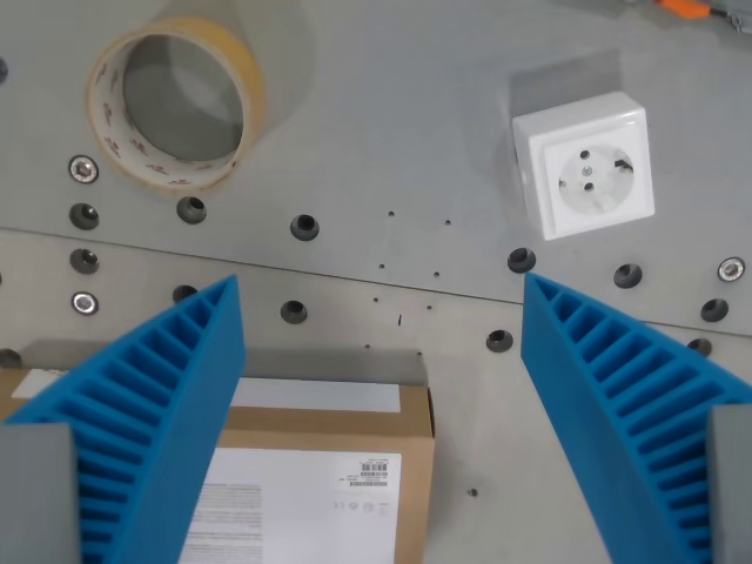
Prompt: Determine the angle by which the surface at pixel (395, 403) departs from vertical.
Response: about 1°

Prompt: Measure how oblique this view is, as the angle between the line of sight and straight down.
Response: about 25°

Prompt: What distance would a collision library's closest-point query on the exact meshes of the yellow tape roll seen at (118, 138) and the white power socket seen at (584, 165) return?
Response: about 140 mm

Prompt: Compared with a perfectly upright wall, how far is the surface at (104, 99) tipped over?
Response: about 1°

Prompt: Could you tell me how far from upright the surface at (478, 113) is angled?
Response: about 90°

